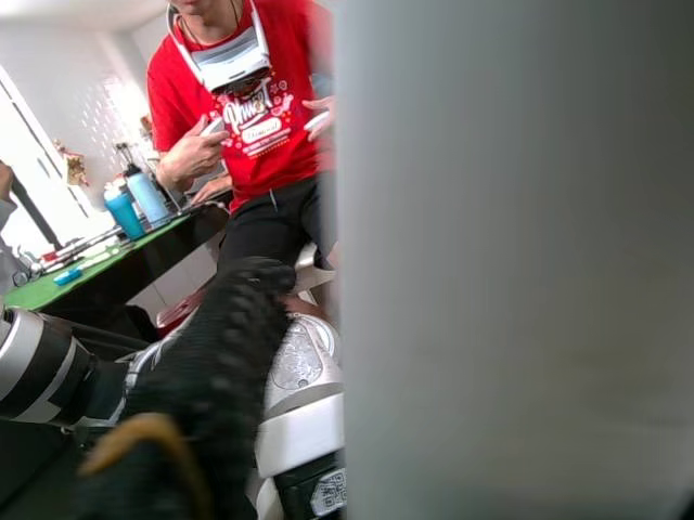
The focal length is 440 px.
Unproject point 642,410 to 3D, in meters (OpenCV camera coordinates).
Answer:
(0.041, 0.021, 0.060)

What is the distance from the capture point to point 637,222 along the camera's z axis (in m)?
0.04

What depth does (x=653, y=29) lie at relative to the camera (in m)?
0.03

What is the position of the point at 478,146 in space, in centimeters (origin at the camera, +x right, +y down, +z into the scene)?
(1.1, -0.9, 3.7)

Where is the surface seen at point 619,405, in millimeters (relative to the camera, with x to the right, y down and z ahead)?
(38, 21, 59)

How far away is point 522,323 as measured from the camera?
0.182 ft

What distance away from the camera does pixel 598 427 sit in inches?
2.38

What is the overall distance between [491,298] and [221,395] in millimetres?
42

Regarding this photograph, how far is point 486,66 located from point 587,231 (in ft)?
0.05

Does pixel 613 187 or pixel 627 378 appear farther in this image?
pixel 627 378

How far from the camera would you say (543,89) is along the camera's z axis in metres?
0.04

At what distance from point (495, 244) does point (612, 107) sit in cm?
1.6

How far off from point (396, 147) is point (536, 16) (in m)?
0.01

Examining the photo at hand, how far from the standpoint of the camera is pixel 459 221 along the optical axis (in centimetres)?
3.9

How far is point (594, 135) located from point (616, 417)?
4.4cm

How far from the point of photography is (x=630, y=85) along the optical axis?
35 mm

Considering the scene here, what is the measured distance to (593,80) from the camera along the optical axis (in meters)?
0.04

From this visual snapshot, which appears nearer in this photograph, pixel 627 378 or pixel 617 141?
pixel 617 141

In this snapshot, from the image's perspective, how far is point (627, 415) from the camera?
60mm

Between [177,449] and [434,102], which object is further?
[177,449]
